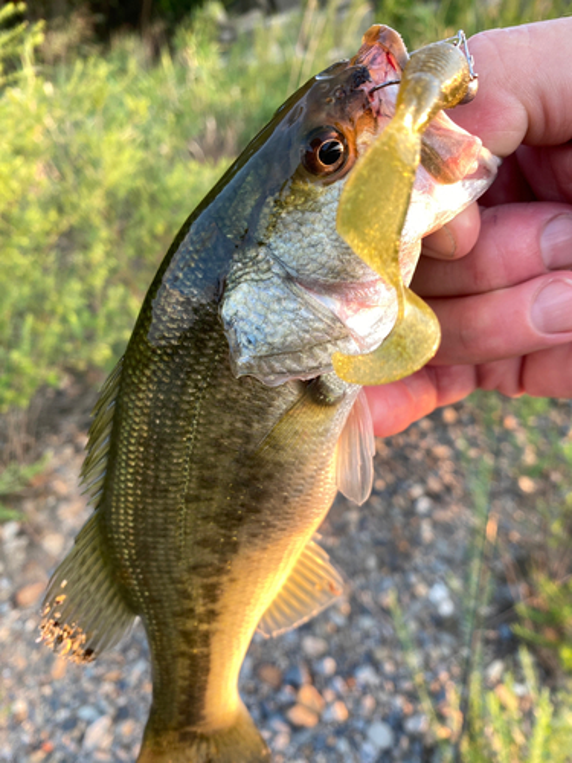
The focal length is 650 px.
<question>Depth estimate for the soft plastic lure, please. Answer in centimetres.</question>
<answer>About 14 centimeters</answer>
